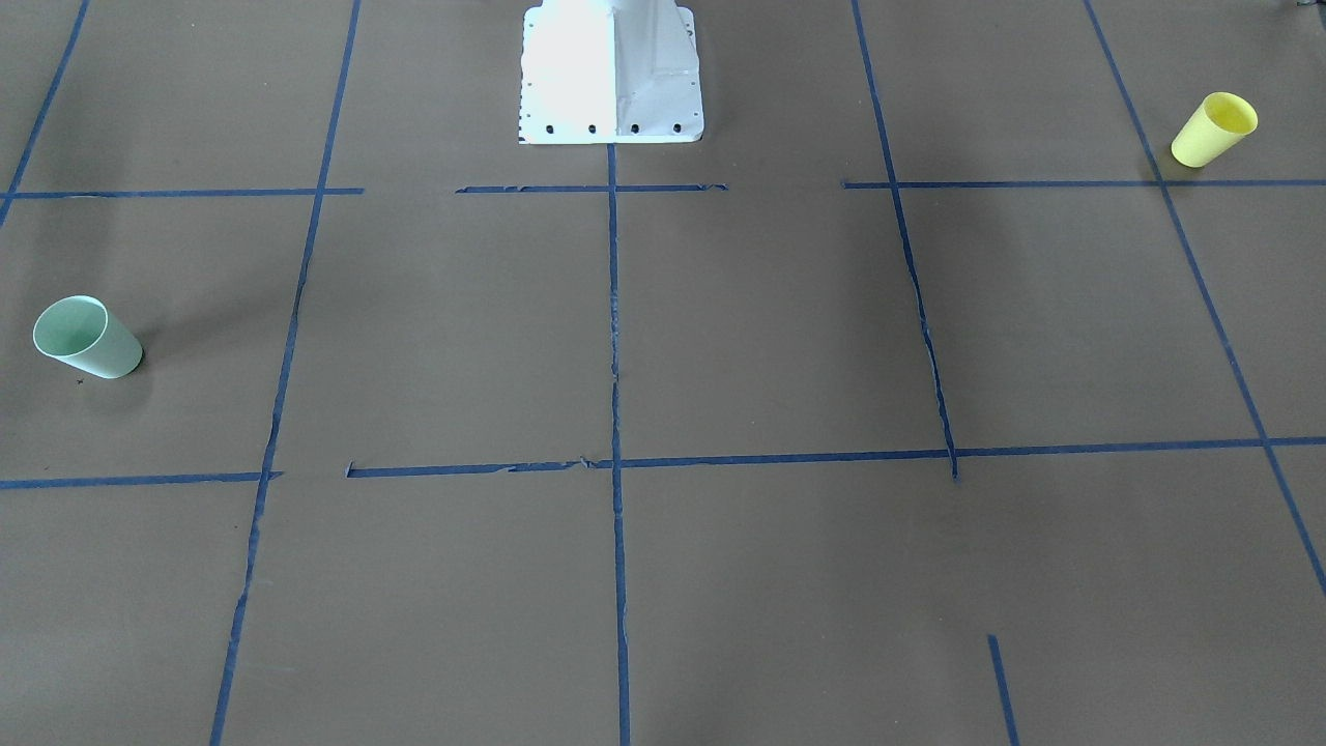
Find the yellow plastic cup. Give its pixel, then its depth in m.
(1221, 118), 1.022 m
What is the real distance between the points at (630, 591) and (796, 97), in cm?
75.8
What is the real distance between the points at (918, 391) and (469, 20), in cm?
87.9
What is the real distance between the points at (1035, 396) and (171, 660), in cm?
101.2
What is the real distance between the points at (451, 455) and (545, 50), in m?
0.60
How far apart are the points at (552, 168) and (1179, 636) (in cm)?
94.9
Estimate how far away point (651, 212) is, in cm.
98.1
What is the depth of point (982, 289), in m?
0.96
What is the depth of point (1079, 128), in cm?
107.6
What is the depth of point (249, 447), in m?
0.82
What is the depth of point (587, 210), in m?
0.97
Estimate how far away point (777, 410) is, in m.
0.87
